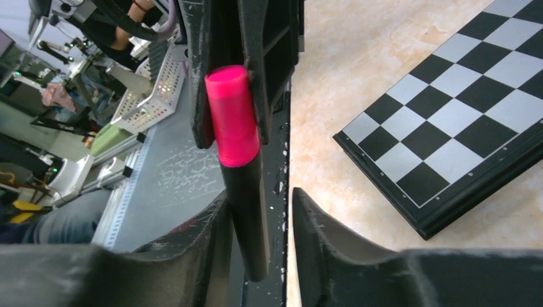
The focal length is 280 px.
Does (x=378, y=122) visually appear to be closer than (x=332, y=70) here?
Yes

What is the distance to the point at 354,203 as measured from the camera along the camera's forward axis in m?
0.344

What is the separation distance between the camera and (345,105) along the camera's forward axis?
43.3 cm

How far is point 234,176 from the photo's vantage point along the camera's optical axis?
0.108 metres

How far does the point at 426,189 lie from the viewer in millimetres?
265

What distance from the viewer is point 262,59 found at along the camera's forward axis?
0.098 meters

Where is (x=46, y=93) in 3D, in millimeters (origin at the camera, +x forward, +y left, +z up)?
(2836, 2336, 647)

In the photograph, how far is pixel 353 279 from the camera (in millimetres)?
43

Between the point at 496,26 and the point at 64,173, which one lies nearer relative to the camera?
the point at 496,26

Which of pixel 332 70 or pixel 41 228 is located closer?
pixel 332 70

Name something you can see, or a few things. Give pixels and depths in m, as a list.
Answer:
- pink cap (232,115): 0.094 m
- black barrel (246,218): 0.120 m

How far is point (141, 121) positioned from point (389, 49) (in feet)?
2.276

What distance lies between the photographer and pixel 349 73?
46.3 centimetres

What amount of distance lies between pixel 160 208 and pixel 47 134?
4.274 meters

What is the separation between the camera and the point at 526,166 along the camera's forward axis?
254 mm

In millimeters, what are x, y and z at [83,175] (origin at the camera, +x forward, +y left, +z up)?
(903, 619, -66)

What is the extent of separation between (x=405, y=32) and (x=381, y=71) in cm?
7.9

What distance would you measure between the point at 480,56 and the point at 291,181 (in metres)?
0.276
